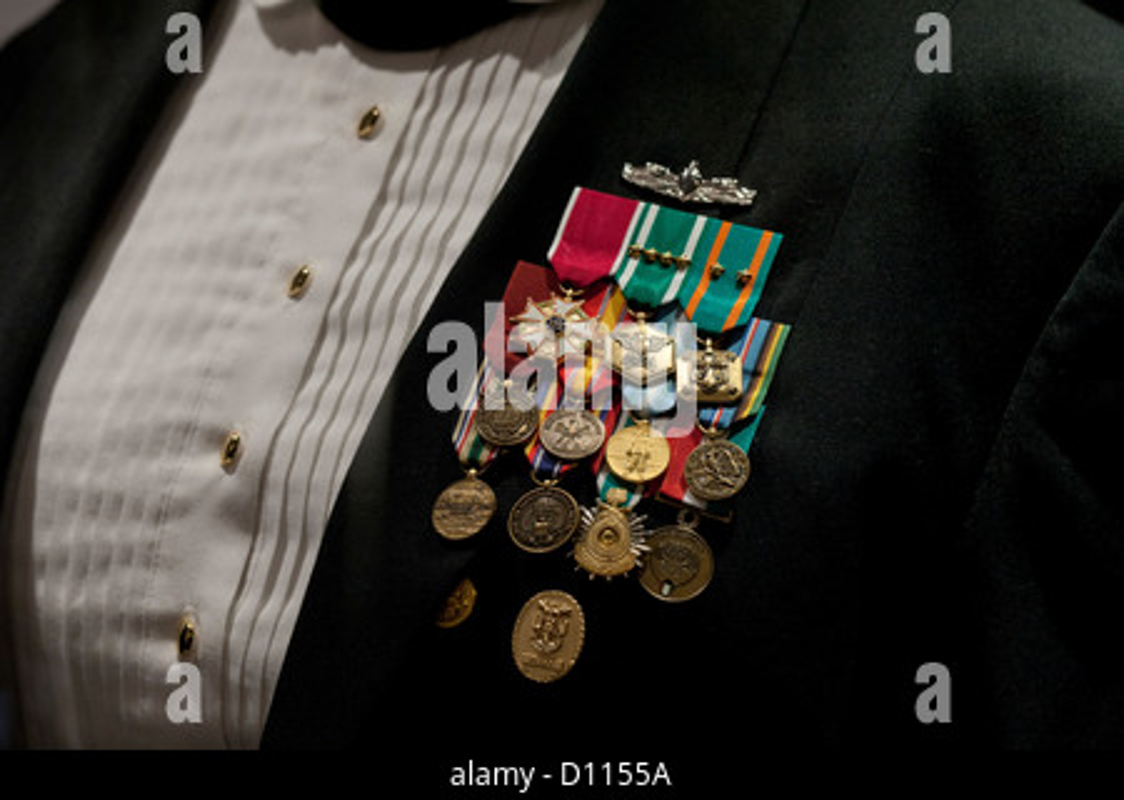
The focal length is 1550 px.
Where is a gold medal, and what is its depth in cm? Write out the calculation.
Location: (548, 636)
Edges: (535, 681), (560, 593)
Size in the image = sqrt((560 - 535)**2 + (681 - 593)**2) = 91 px
True size ~ 2.6 cm
Depth = focal length * true size / size in the image = 1550 * 2.6 / 91 = 44.3 cm
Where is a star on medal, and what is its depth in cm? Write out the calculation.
Location: (553, 328)
Edges: (513, 328), (593, 328)
Size in the image = 593 - 513 = 80 px
True size ~ 2.4 cm
Depth = focal length * true size / size in the image = 1550 * 2.4 / 80 = 46.5 cm
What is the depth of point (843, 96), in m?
0.464
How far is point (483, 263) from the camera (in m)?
0.472
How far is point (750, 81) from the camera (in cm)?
47.4
